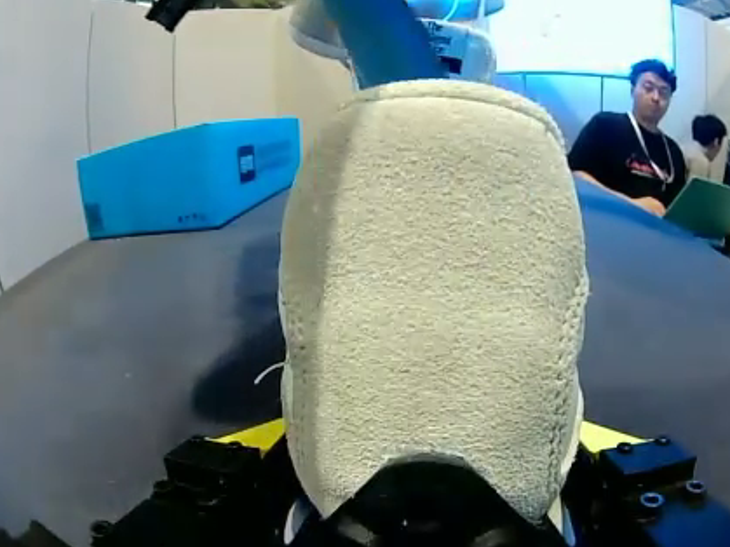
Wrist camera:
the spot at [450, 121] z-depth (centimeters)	7.3
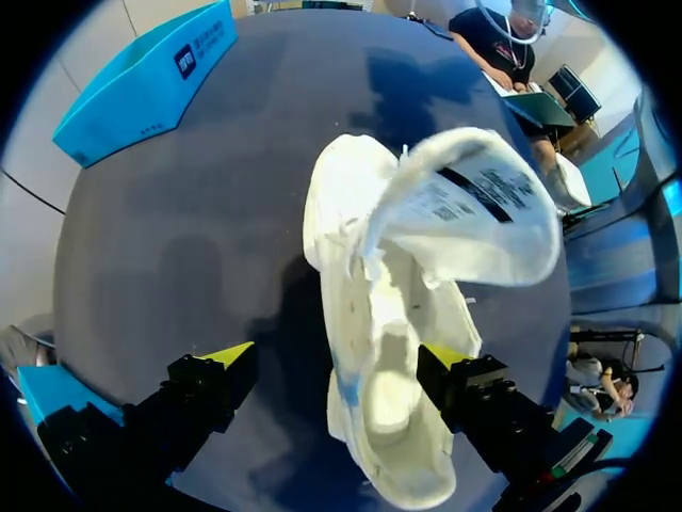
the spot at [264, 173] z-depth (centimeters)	22.2
